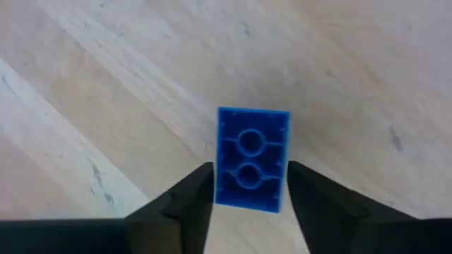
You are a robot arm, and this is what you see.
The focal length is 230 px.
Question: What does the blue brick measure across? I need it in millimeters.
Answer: 30 millimeters

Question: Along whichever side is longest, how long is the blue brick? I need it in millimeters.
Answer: 44 millimeters

